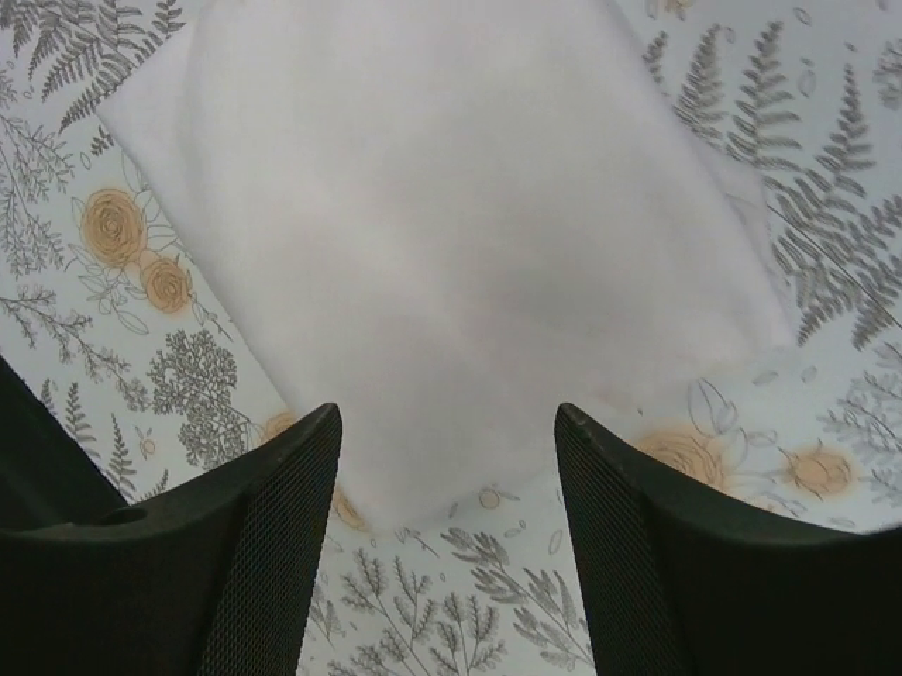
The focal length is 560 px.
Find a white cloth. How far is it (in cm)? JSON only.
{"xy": [446, 207], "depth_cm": 22.3}
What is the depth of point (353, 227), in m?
0.227
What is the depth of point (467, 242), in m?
0.227
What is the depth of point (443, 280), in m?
0.232
